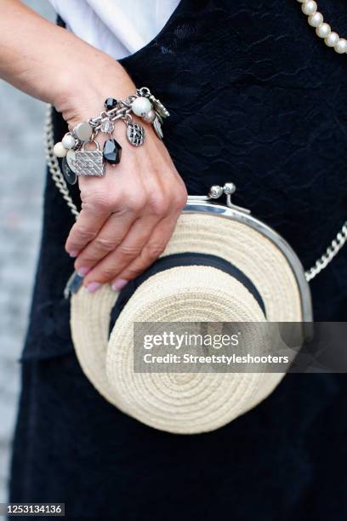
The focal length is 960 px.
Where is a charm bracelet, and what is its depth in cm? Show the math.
Position in the image: (106, 126)
Edges: (62, 167), (158, 100)
Size in the image = sqrt((158 - 62)^2 + (167 - 100)^2) = 117 px
Actual size ≈ 8.3 cm
Distance = focal length * actual size / size in the image = 960 * 8.3 / 117 = 68.1 cm
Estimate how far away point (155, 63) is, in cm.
69.2
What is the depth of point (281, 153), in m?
0.742
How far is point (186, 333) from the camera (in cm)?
72.0
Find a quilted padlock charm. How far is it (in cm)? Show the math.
Position in the image: (89, 161)
Edges: (85, 141), (92, 174)
Size in the image = sqrt((92 - 85)^2 + (174 - 141)^2) = 34 px
Actual size ≈ 2.3 cm
Distance = focal length * actual size / size in the image = 960 * 2.3 / 34 = 64.9 cm
